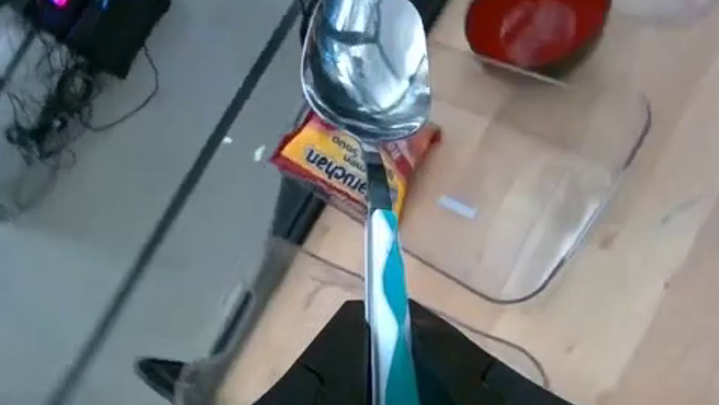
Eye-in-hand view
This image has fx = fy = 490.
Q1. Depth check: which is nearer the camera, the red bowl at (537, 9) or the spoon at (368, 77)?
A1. the spoon

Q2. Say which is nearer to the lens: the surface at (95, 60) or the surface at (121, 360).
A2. the surface at (121, 360)

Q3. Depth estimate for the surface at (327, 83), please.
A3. 13.3 centimeters

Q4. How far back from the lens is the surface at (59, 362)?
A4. 169.5 centimeters

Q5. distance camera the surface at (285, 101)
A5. 167.0 centimeters

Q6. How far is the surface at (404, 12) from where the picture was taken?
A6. 13.8 centimeters

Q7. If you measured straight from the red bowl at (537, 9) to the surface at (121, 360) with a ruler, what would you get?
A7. 164.1 centimeters

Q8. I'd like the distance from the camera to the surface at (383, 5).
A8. 13.7 centimeters

